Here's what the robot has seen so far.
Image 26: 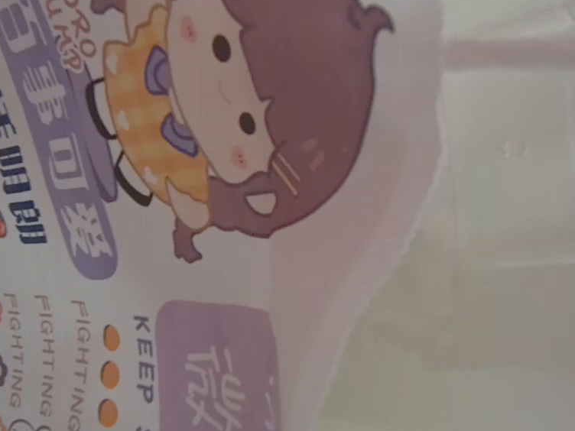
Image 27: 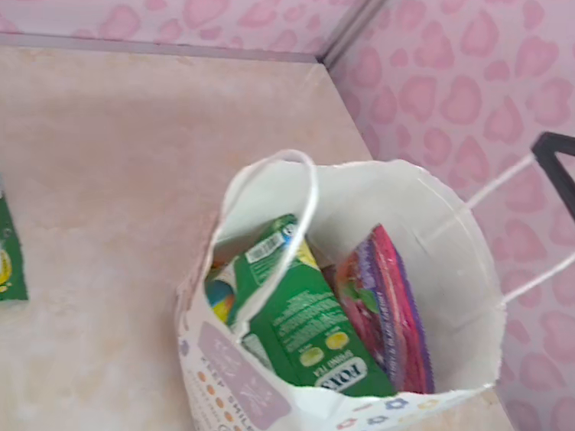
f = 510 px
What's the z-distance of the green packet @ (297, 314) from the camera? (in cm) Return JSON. {"result_cm": 41.3}
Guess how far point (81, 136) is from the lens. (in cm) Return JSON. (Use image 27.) {"result_cm": 59.0}
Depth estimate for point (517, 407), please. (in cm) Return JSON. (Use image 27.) {"result_cm": 81.5}
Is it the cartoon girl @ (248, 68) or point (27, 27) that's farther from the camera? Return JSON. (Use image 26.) {"result": "point (27, 27)"}
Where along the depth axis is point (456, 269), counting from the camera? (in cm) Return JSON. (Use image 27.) {"result_cm": 40.6}
